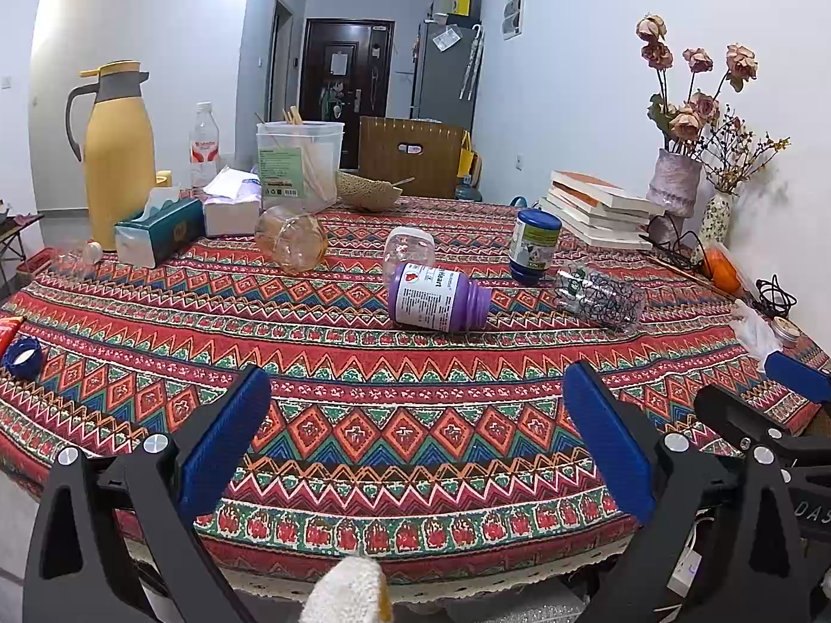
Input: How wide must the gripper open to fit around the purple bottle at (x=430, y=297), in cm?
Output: About 6 cm.
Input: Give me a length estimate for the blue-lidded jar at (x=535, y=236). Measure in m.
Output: About 0.10 m.
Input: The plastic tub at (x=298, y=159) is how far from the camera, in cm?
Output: About 66 cm.
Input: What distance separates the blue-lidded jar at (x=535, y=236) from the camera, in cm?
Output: About 45 cm.
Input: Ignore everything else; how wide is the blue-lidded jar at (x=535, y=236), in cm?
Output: About 6 cm.
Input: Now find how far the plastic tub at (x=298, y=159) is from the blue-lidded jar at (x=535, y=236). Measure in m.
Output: About 0.46 m.
